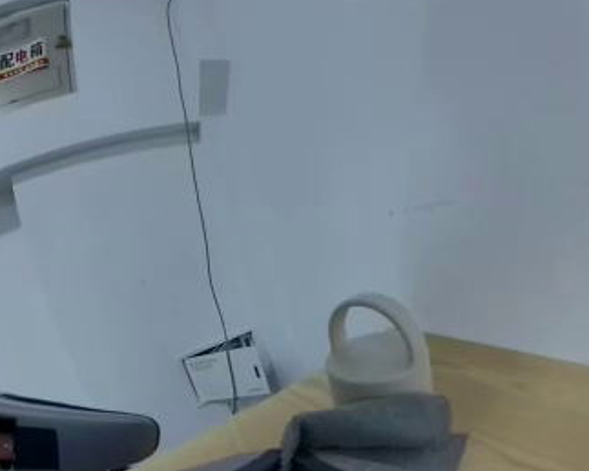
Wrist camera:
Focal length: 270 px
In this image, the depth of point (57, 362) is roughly 25.6 in.
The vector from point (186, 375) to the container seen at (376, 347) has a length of 37.2 in.
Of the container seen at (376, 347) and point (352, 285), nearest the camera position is the container seen at (376, 347).
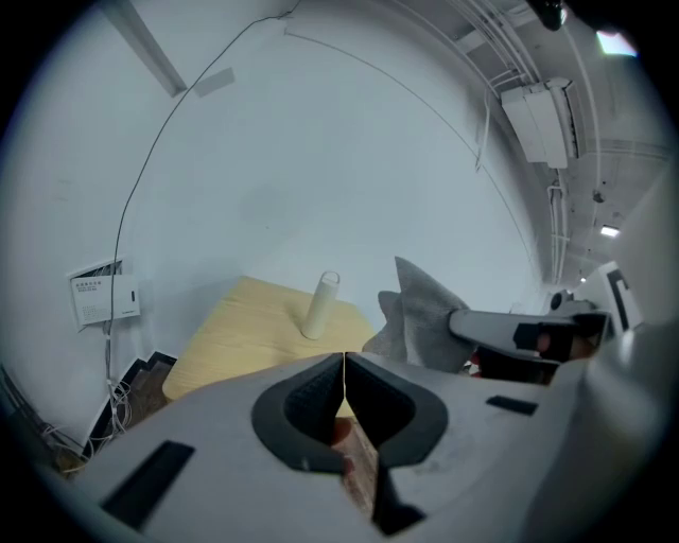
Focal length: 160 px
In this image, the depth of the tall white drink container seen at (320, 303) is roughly 16.7 in.
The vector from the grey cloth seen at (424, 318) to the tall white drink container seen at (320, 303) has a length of 12.3 in.
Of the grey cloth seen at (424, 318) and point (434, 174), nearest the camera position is the grey cloth seen at (424, 318).
